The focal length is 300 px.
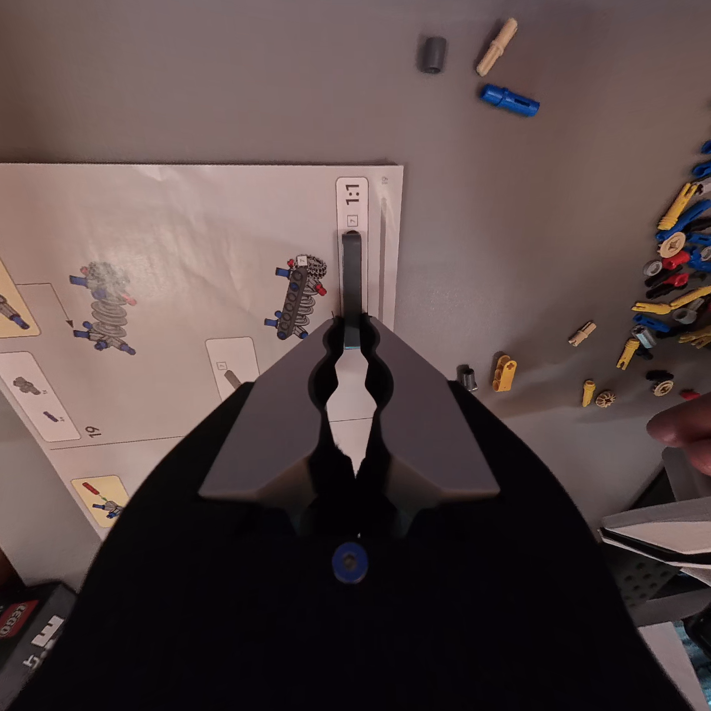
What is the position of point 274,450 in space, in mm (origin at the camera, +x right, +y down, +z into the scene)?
(-20, 23, 73)

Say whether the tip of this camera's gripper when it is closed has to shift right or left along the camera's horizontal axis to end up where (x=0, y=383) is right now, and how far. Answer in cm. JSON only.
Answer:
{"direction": "left", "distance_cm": 17.0}

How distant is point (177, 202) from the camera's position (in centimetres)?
11.9

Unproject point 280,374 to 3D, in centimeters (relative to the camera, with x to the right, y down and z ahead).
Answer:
(-2.5, 0.6, 9.9)

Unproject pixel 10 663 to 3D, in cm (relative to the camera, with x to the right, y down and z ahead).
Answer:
(-21.1, 18.8, 18.2)

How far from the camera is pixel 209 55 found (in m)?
0.103

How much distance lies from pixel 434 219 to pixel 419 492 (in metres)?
0.120

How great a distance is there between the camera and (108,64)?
10.1 centimetres

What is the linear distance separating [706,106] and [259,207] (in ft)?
0.653

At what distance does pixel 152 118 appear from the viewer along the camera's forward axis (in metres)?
0.109

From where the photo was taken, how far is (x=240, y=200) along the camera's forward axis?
0.122 m

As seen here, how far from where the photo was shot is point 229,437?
77mm

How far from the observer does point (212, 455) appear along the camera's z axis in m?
0.072

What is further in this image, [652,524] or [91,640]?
[652,524]

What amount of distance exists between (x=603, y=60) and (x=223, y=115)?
0.150m

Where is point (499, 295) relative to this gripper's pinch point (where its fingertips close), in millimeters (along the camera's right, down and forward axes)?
(78, -18, 8)

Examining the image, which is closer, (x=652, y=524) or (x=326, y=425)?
(x=326, y=425)

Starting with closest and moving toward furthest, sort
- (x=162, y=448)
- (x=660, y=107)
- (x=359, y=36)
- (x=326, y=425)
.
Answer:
(x=326, y=425)
(x=359, y=36)
(x=660, y=107)
(x=162, y=448)

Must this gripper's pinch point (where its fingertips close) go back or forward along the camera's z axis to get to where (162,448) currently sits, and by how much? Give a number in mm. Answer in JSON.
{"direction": "forward", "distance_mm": 20}

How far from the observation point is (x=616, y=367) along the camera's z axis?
7.69 inches

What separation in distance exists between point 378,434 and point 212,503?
0.041 m

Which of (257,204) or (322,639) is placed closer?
(322,639)

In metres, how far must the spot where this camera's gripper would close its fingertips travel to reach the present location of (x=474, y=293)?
0.066

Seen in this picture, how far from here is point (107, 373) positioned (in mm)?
148

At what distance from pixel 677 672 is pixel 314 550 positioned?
9.981 ft

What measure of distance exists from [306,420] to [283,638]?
0.046m

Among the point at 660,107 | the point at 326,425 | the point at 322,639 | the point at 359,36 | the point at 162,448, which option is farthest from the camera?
the point at 162,448
